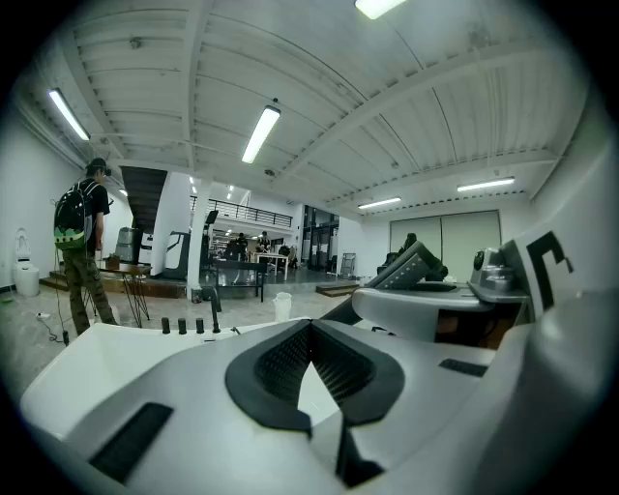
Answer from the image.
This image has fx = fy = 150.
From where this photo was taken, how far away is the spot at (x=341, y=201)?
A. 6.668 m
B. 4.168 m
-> B
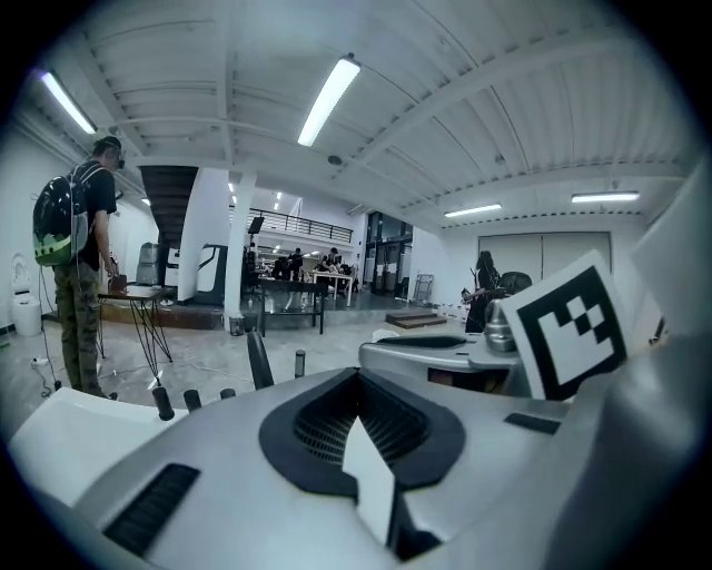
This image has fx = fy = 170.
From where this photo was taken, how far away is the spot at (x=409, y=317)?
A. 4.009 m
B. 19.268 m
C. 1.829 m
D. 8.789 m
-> A
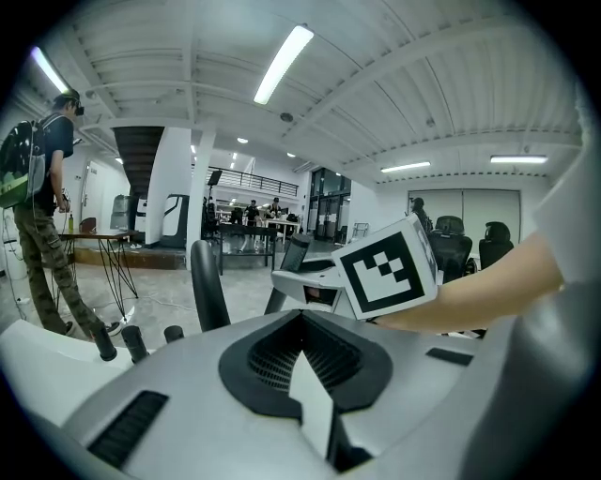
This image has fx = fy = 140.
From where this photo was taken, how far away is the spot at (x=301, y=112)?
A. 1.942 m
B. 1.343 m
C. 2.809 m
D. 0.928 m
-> A
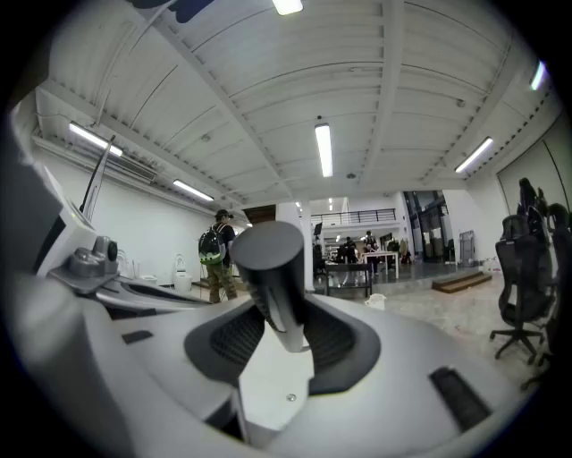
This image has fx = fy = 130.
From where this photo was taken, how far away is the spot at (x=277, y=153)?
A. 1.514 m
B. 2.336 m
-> B
